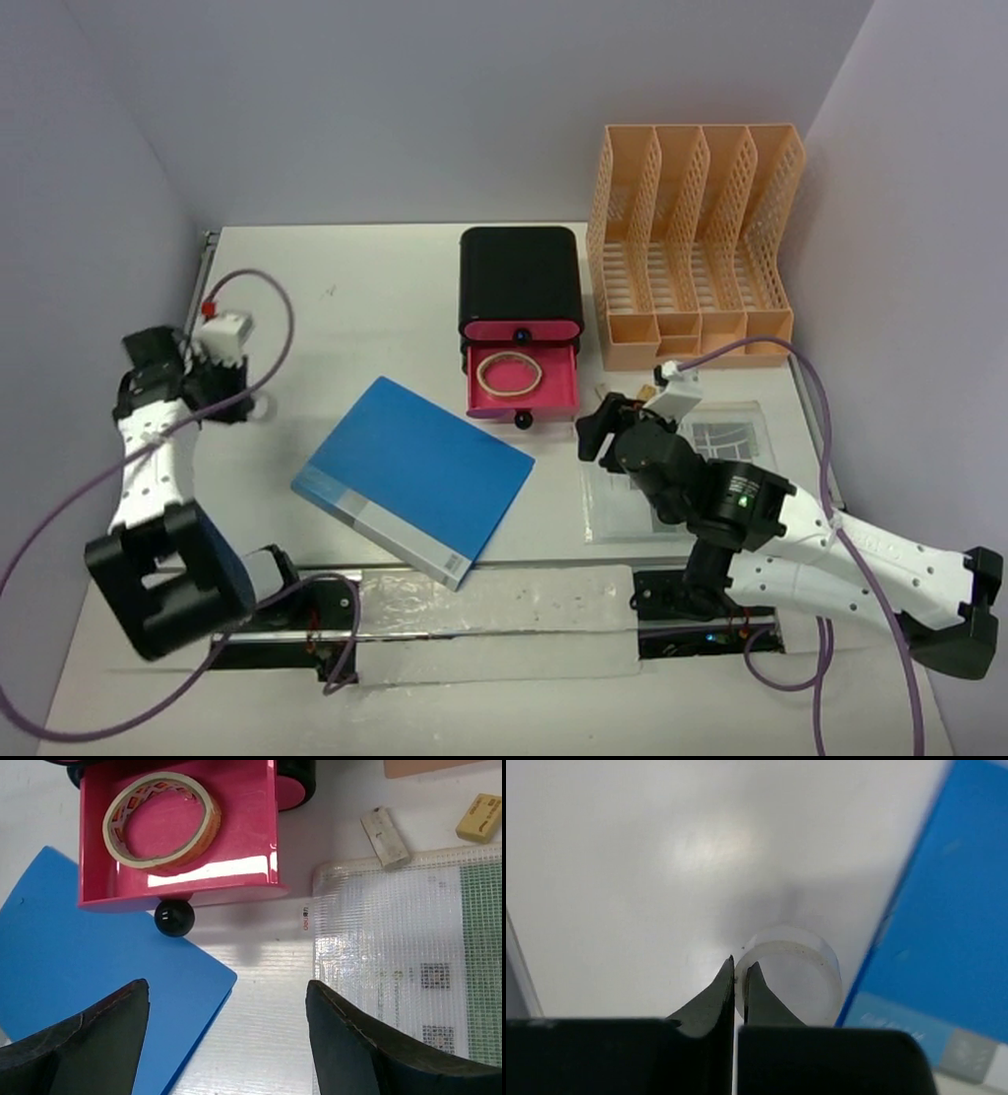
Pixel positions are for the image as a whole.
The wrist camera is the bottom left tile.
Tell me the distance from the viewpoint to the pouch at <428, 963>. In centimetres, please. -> 28.3
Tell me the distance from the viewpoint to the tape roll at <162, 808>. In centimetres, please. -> 32.4
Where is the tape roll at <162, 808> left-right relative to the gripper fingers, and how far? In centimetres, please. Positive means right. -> -6.1
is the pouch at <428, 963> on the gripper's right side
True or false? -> True.
